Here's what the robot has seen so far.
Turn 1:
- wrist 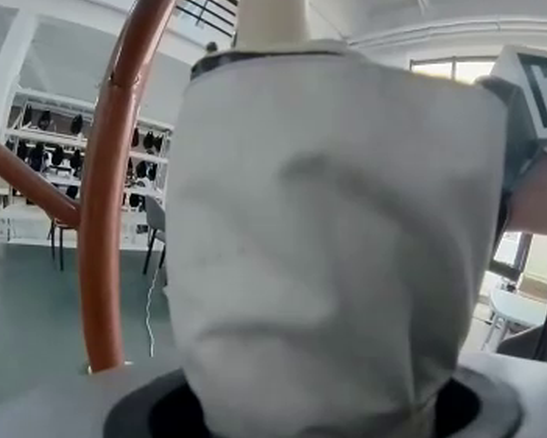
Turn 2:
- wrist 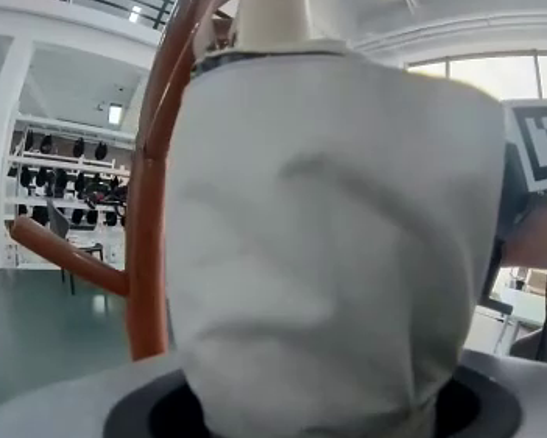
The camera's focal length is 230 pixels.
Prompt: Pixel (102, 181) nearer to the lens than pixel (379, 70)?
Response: nope

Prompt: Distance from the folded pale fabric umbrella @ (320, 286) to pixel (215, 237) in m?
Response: 0.03 metres

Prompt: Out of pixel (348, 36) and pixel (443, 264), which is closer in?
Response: pixel (443, 264)

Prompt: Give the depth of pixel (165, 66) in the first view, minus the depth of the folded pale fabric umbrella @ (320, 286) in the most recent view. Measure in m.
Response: 2.66 metres

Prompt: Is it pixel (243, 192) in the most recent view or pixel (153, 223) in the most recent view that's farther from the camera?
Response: pixel (153, 223) in the most recent view

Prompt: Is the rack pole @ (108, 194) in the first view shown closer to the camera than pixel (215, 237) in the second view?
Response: nope

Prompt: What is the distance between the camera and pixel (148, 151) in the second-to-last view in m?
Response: 3.17 metres

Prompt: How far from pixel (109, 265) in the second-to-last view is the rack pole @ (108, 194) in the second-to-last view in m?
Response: 0.05 metres

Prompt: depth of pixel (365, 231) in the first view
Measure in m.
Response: 0.05 metres

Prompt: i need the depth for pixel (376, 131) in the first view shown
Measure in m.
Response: 0.05 metres

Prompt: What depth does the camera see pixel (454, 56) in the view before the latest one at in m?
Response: 3.16 metres

